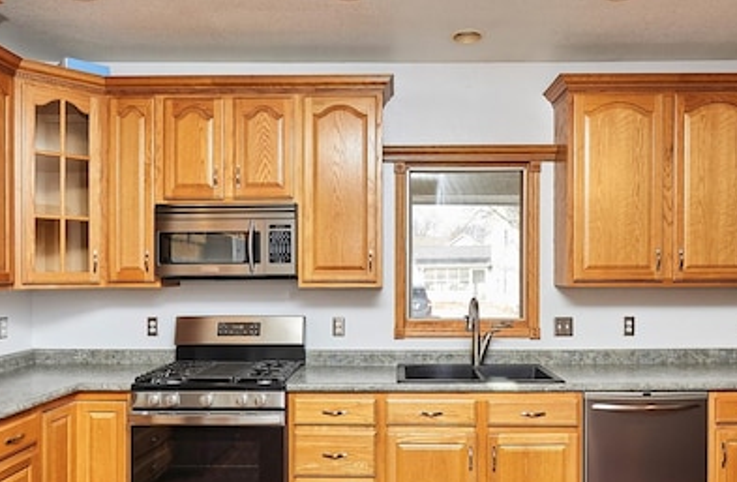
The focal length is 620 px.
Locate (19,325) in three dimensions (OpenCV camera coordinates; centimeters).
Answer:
(-191, 47, 343)

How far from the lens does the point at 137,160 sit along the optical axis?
10.5 feet

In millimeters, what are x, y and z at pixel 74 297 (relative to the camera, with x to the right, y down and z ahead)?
(-1662, 324, 3540)

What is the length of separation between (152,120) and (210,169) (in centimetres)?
39

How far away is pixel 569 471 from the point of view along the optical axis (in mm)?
2812

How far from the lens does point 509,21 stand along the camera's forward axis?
9.68ft

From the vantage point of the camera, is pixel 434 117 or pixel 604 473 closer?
pixel 604 473

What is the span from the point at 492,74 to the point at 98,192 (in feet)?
7.24

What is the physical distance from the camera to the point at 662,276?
3101 millimetres

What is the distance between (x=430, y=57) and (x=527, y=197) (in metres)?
0.95

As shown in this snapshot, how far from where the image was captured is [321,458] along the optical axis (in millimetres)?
2866

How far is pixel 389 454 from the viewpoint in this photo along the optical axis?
9.38 ft

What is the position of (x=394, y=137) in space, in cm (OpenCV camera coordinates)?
(15, -58, 350)

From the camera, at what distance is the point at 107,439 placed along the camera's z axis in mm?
2909

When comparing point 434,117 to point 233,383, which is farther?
point 434,117

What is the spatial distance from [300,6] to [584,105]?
147 cm

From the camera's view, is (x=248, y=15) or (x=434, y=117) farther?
(x=434, y=117)

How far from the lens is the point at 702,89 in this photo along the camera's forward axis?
10.2 ft

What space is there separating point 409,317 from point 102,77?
2036 mm

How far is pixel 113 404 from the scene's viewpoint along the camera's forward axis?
293 centimetres

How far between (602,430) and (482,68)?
2040 millimetres
